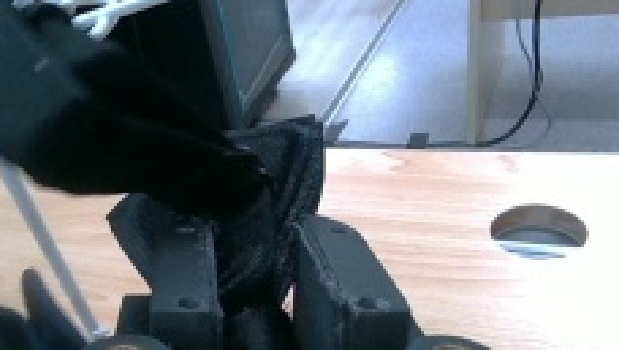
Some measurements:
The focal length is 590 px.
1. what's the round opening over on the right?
it's a hole cut through the tabletop.
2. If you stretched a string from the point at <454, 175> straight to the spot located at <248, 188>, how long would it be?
0.332 meters
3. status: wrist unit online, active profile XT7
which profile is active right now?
profile XT7
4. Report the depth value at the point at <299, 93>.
2.032 meters
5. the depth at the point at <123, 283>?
0.375 meters
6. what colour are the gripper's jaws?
black
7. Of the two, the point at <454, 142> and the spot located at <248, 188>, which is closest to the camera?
The spot located at <248, 188>
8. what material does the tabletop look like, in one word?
wood
